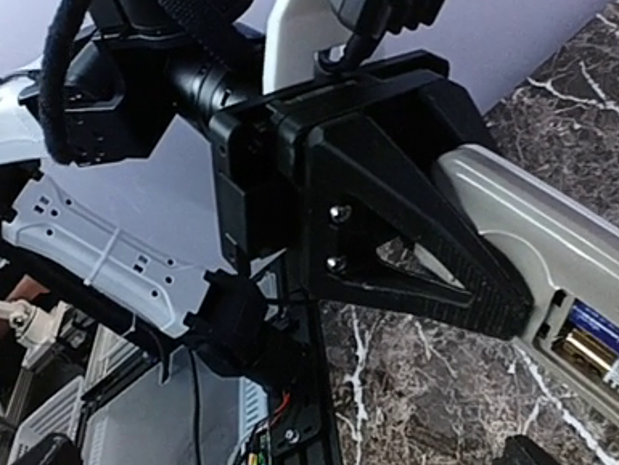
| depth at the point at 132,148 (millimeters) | 263 |
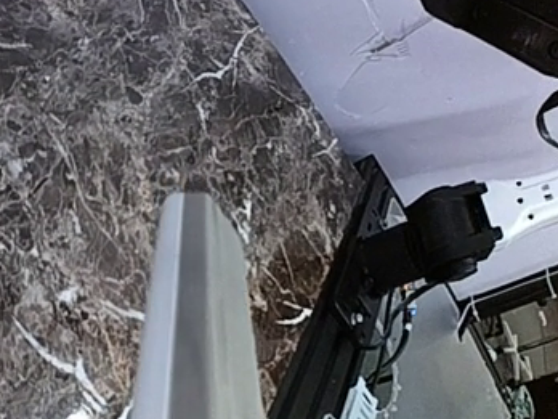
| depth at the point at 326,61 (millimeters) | 718 |
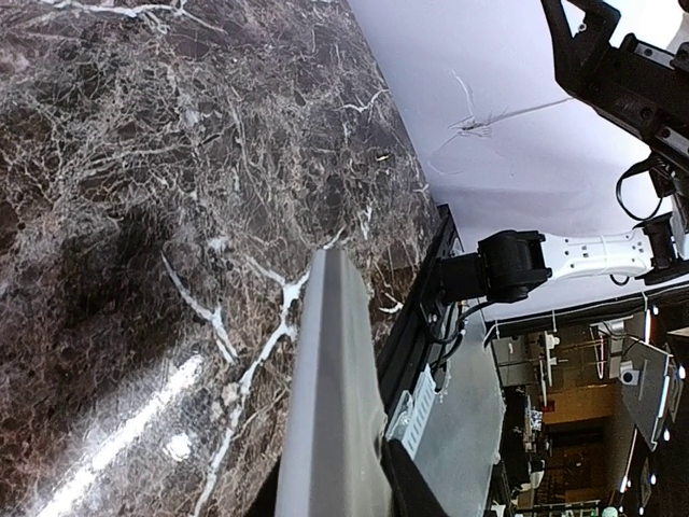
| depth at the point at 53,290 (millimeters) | 122 |
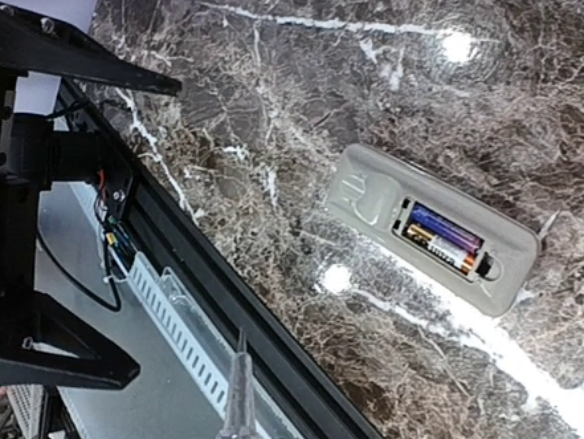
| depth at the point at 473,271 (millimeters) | 222 |
